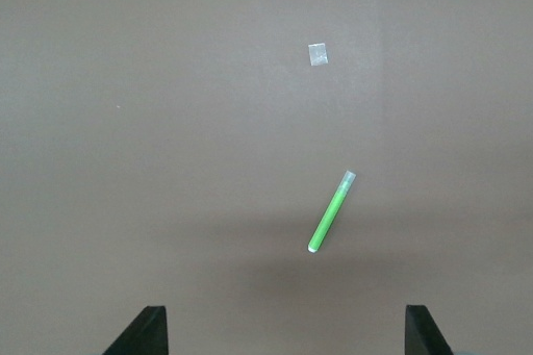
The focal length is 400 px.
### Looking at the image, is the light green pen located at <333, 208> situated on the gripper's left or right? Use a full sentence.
Horizontally, the light green pen located at <333, 208> is offset from the gripper to the right.

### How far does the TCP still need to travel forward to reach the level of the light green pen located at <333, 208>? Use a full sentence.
Counting only the direction the gripper points, the light green pen located at <333, 208> is ahead of the jaw tips by 42.6 cm.

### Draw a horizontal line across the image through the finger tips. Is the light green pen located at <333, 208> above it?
Yes.

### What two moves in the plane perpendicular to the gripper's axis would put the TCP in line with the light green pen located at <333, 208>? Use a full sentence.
Aligning the claw with the light green pen located at <333, 208> in gripper coordinates takes 4.1 cm right and 4.4 cm down.

